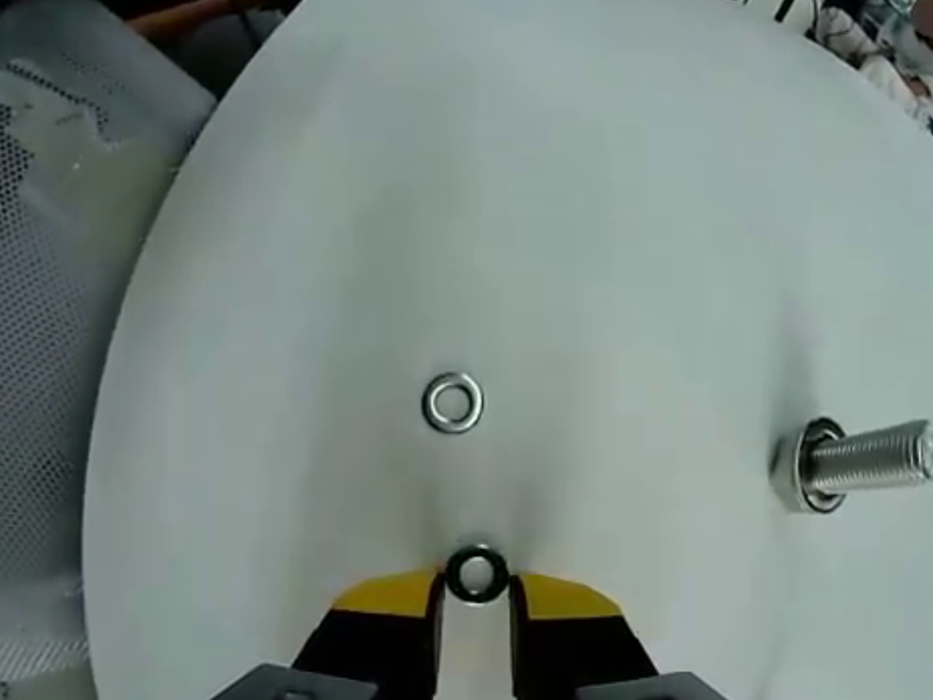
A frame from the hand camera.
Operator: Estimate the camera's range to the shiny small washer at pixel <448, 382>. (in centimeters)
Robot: roughly 13 cm
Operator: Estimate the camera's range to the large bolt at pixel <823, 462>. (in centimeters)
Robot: roughly 10 cm
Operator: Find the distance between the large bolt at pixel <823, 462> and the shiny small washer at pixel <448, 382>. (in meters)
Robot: roughly 0.13 m
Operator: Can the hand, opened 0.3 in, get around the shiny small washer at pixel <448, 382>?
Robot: no
